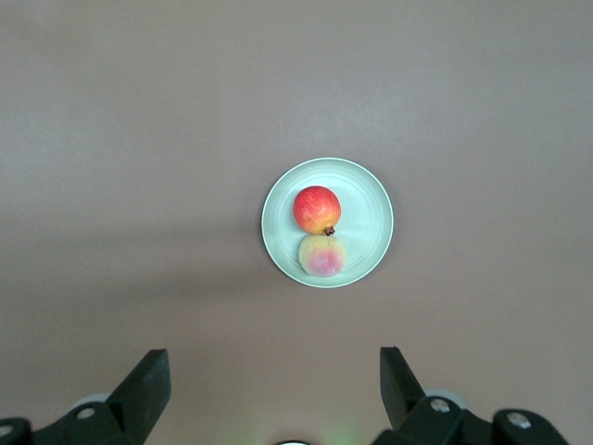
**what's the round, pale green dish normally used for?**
serving or holding food

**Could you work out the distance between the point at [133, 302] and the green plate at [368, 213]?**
approximately 0.454 m

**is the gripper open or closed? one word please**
open

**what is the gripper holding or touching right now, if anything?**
the gripper isn't holding or touching anything.

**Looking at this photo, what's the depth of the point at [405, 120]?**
approximately 0.603 m

